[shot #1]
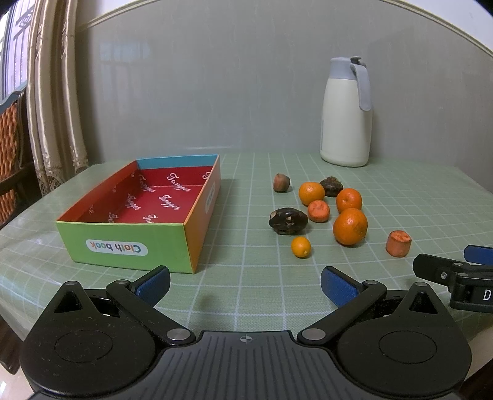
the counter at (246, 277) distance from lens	0.226 m
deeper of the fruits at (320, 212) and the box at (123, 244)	The fruits
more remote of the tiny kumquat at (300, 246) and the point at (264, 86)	The point at (264, 86)
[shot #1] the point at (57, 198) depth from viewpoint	0.417 m
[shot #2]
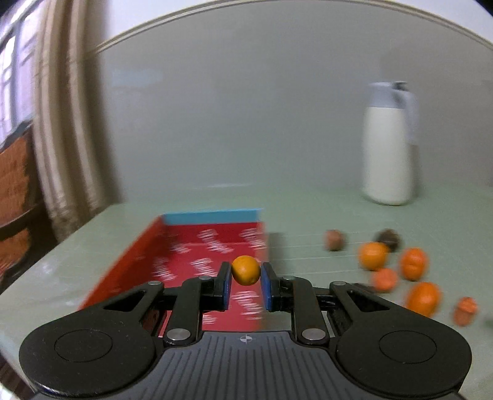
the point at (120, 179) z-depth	0.656 m
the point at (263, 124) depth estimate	0.529 m
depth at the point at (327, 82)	0.458 m
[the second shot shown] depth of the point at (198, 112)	0.539 m
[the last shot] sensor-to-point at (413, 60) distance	0.375 m
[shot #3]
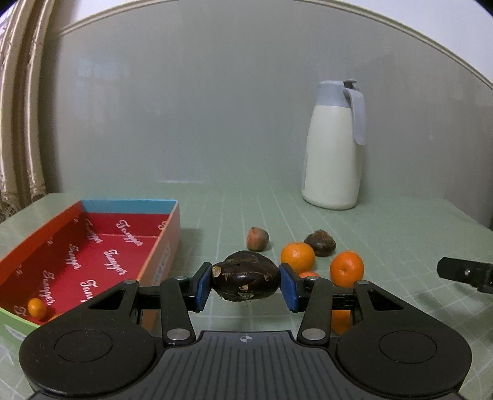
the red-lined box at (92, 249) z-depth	0.266 m
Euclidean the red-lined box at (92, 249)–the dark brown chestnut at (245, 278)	0.256 m
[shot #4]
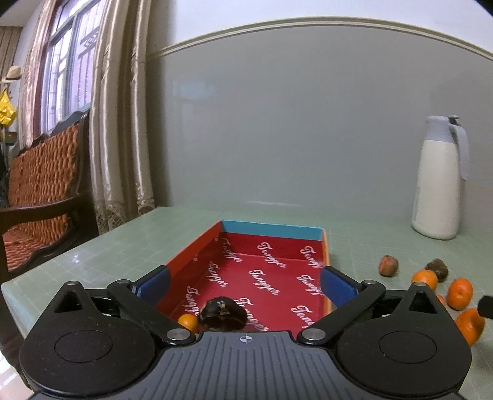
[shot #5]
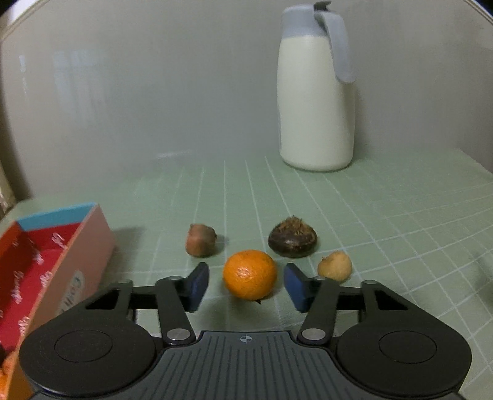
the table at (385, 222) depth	0.226 m
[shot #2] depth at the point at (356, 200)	0.487 m
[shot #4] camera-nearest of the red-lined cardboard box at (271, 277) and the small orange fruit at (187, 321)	The small orange fruit
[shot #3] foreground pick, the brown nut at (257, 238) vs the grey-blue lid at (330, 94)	The brown nut
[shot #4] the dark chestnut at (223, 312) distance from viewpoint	0.184 m
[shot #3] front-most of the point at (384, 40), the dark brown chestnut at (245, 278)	The dark brown chestnut at (245, 278)
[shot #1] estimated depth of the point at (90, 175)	0.539 m
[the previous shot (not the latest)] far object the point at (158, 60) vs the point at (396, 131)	The point at (158, 60)
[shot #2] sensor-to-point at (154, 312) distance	0.078 m
